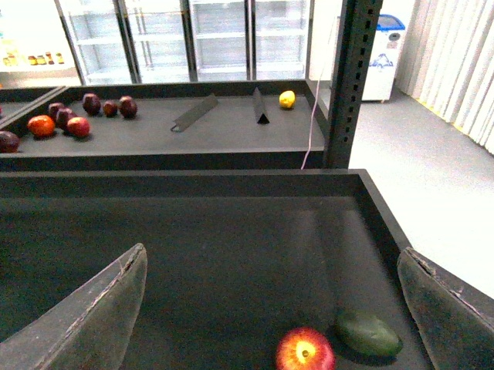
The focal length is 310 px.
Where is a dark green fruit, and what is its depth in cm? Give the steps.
Position in the image: (369, 332)
Edge pixels: (355, 351), (378, 318)
Apparent size = √((378 - 355)² + (351 - 318)²) = 40 px
True size ≈ 6.0 cm
Distance from the camera = focal length × true size / apparent size = 310 × 6.0 / 40 = 46.5 cm
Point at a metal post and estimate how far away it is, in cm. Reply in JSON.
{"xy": [351, 84], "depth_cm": 67.8}
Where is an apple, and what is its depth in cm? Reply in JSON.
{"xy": [305, 351], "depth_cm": 40.7}
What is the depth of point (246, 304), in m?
0.545
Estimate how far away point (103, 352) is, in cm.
7.6
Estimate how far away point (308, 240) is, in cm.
68.0
